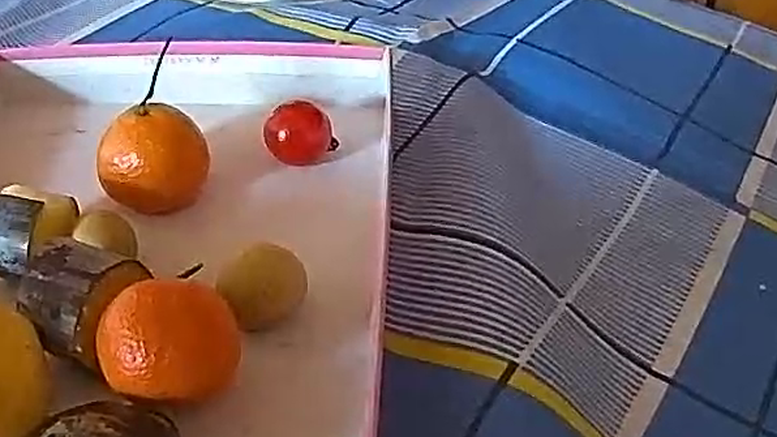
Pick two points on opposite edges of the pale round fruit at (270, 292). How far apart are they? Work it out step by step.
Physical size ≈ 2.5 cm
Edges: (241, 250), (287, 318)
Size in the image = √((287 − 241)² + (318 − 250)²) = 82 px
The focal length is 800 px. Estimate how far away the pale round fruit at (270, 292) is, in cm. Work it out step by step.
Depth = focal length × physical size / size in the image = 800 × 2.5 / 82 = 24.4 cm
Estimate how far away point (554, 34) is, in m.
0.387
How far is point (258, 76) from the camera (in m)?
0.335
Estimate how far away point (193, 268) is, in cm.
27.0
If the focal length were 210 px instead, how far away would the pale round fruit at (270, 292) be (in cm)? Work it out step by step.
Depth = focal length × physical size / size in the image = 210 × 2.5 / 82 = 6.4 cm
